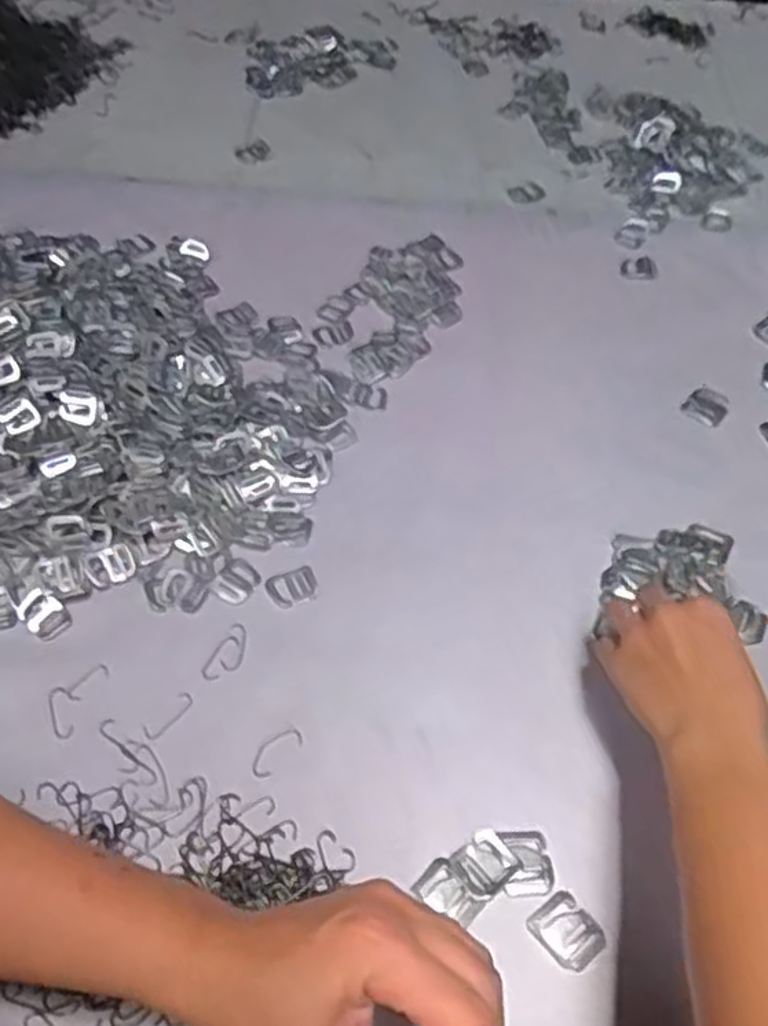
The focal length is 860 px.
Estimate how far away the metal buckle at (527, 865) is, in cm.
48.2
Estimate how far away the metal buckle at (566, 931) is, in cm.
46.4
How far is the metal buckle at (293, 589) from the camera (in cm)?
58.4
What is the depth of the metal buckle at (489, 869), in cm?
48.0
